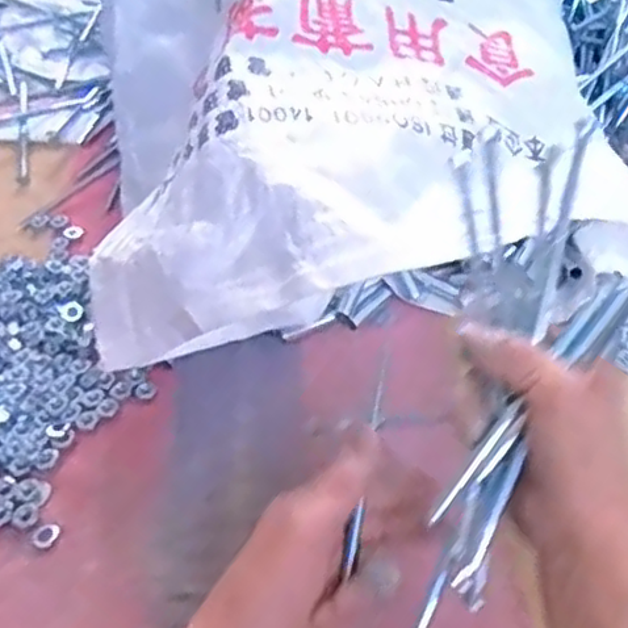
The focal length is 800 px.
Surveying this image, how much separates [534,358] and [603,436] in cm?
4.4

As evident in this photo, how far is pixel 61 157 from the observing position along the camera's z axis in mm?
763

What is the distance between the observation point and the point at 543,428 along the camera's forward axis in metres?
0.349

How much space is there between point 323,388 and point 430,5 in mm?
323

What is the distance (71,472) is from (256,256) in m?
0.178

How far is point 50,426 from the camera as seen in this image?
53.7 cm

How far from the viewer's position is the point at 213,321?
18.16 inches

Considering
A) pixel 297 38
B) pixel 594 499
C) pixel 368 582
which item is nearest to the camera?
pixel 594 499

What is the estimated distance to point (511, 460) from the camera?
0.361m

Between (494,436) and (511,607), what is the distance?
0.379 ft

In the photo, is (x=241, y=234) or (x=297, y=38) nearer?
(x=241, y=234)

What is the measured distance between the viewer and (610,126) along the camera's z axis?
2.266 ft

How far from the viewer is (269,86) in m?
0.526

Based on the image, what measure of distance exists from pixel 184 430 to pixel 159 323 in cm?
8.0

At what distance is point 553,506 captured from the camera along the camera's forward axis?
34.8 cm

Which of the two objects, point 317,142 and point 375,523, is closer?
point 375,523

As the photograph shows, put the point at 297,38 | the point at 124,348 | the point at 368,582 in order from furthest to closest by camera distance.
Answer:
the point at 297,38 > the point at 124,348 > the point at 368,582

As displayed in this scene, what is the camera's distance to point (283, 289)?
450 millimetres

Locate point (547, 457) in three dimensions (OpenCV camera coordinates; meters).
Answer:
(0.102, 0.062, 0.350)

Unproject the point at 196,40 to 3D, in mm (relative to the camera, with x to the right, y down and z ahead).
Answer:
(-96, -222, 644)

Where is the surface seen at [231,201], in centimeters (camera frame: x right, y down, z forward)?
(-4.8, -6.7, 47.9)

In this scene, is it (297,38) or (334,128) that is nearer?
(334,128)

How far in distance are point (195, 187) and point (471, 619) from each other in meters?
0.290
